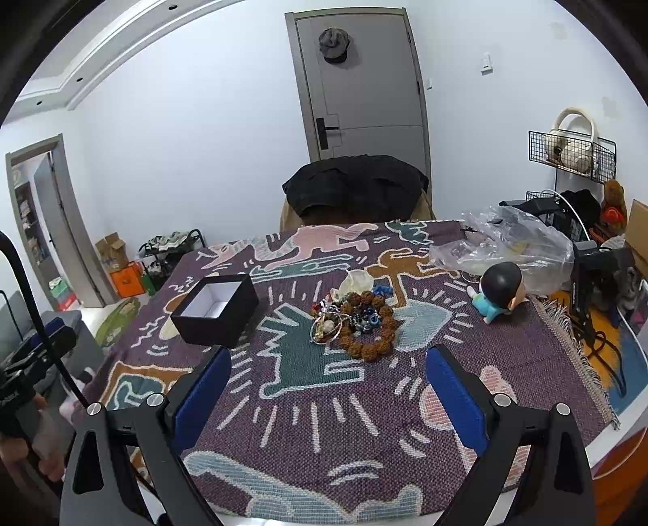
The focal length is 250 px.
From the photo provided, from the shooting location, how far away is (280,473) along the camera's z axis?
0.603 ft

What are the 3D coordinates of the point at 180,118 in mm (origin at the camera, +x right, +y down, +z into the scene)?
(-1151, -1247, 1392)

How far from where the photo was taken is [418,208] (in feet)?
2.485

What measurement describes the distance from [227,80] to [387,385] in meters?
2.029

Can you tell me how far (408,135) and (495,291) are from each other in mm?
1684

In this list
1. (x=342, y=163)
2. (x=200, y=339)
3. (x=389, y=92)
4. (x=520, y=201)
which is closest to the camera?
(x=200, y=339)

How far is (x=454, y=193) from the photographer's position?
1.359m

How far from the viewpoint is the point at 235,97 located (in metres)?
1.359

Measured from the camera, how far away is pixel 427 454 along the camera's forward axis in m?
0.178

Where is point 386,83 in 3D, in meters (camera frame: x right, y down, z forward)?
(0.412, -1.365, 1.320)

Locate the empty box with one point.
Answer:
(215, 310)

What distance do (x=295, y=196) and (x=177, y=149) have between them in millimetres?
1525

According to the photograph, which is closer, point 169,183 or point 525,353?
point 525,353

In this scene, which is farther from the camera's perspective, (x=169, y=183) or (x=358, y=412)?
(x=169, y=183)

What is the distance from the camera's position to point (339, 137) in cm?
155.2

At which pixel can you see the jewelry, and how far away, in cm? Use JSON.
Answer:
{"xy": [357, 320], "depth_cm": 33.5}

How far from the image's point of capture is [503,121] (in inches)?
27.11

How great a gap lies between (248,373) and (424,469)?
0.239m

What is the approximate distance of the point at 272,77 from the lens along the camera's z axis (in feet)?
4.248

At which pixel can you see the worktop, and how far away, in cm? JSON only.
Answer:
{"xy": [308, 425], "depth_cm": 23.0}
